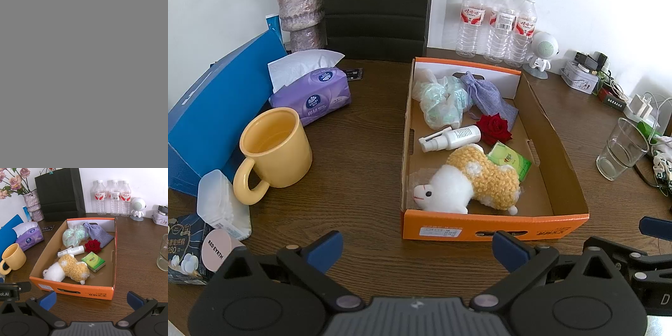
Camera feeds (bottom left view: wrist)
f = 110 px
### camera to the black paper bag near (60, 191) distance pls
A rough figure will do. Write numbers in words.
Fifty-one centimetres.

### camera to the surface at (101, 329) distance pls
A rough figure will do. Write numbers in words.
Four centimetres.

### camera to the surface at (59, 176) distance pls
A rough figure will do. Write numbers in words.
Forty-five centimetres.

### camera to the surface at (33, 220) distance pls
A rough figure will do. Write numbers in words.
Seventy-five centimetres.

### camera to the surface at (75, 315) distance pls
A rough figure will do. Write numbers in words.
Twenty-four centimetres.

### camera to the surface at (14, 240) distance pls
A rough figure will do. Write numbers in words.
Forty-seven centimetres.

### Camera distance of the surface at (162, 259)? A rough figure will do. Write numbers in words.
Twenty-seven centimetres.

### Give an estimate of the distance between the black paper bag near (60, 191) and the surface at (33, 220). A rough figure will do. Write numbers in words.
Thirty-six centimetres.

